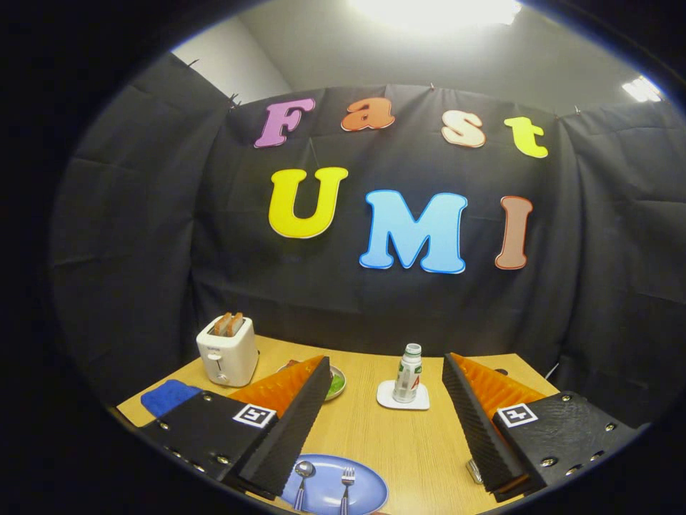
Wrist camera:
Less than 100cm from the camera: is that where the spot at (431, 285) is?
Yes
